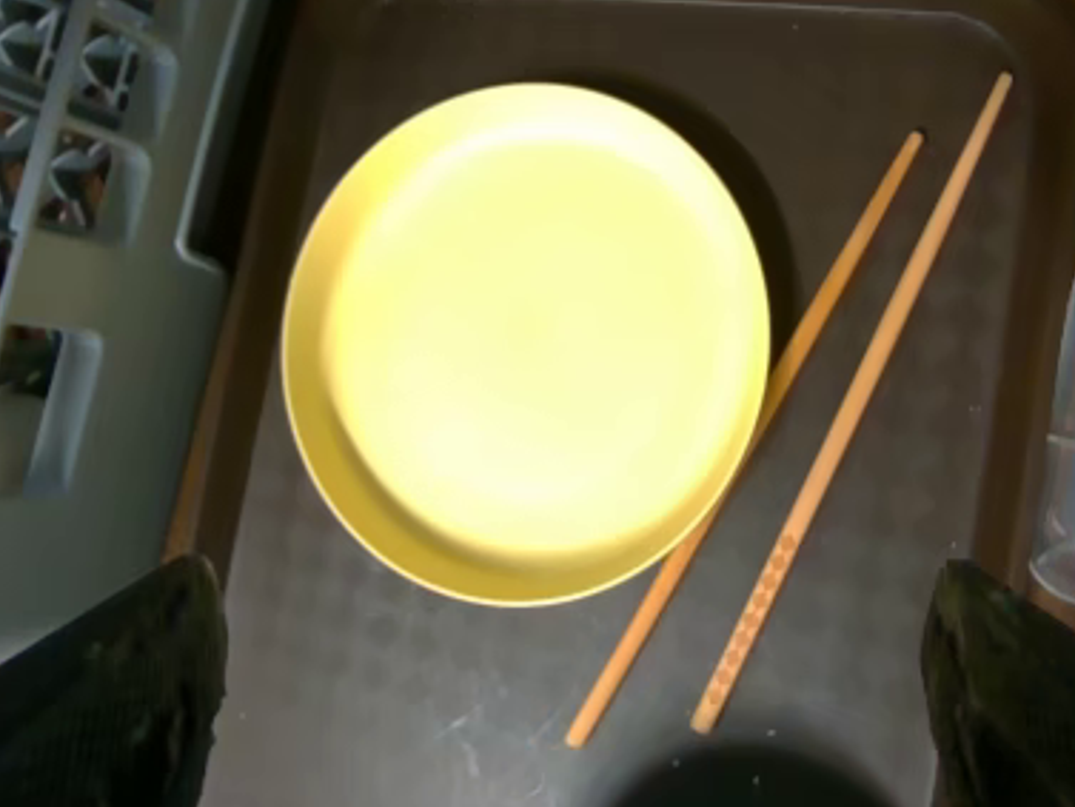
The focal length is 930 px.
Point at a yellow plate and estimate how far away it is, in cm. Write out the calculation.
Location: (523, 357)
Endpoints: (526, 86), (526, 603)
Size in the image = 603 - 86 = 517 px
Actual size: about 18.6 cm
Depth = focal length * actual size / size in the image = 930 * 18.6 / 517 = 33.5 cm
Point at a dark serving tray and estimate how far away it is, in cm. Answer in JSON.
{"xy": [794, 58], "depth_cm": 32.8}
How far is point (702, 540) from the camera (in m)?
0.316
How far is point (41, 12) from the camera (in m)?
0.436
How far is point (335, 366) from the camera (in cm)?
36.4
